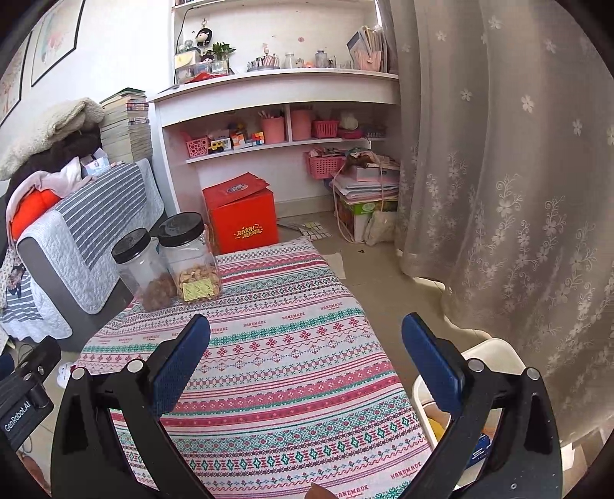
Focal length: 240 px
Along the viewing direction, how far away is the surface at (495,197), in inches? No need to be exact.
It's about 16 inches away.

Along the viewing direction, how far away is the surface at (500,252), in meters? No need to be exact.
It's 0.44 meters away.

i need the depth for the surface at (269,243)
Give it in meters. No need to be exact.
Looks like 1.03 meters.

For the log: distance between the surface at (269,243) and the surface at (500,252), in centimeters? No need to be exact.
It's about 87 centimeters.

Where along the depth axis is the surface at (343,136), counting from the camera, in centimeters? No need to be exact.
It's roughly 101 centimeters from the lens.

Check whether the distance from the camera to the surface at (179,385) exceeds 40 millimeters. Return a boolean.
True

